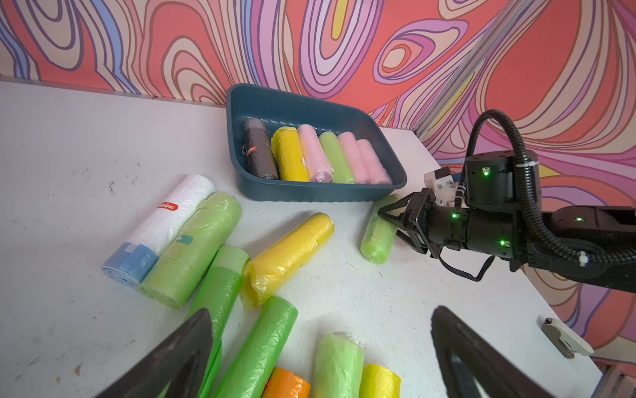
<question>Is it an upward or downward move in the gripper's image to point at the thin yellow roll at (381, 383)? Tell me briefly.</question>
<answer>Down in the wrist-cam view.</answer>
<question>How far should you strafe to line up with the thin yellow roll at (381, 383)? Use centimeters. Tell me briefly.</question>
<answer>Looks like 7.0 cm right.</answer>
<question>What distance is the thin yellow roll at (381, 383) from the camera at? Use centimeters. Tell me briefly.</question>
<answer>About 25.2 cm.</answer>
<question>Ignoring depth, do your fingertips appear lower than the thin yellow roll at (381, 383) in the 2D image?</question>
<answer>No.</answer>
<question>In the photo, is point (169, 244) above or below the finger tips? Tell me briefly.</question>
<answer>Point (169, 244) appears above the finger tips in the photo.</answer>
